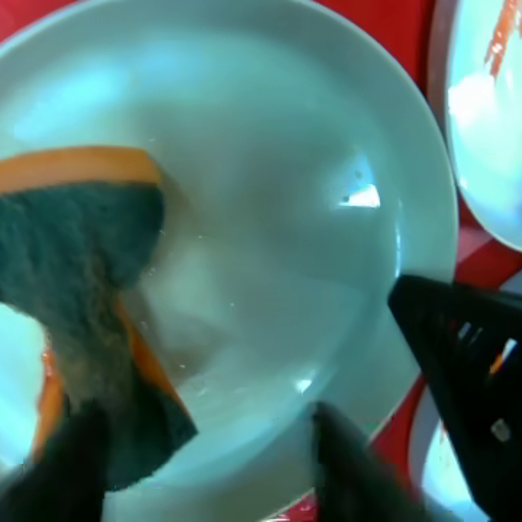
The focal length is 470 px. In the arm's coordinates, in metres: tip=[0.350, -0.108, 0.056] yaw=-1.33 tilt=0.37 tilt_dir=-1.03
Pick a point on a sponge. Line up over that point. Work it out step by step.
Sponge: at (45, 225)
Spot straight below the gripper: (138, 303)
Error right in the image ≈ -0.025 m
Error up in the image ≈ 0.036 m
Image right, in the arm's axes = (cos(yaw), sin(yaw)) = (cos(-1.33), sin(-1.33)) = (0.238, -0.971)
Image up, in the arm's axes = (-sin(yaw), cos(yaw)) = (0.971, 0.238)
Move = error right × image right + error up × image up = -0.025 × (0.238, -0.971) + 0.036 × (0.971, 0.238) = (0.029, 0.033) m
Goal = tip + move = (0.350, -0.108) + (0.029, 0.033) = (0.379, -0.075) m
Distance to move = √(0.029² + 0.033²) = 0.044 m
Lined up already (within 0.02 m)? 0.044 ≥ 0.02, so no
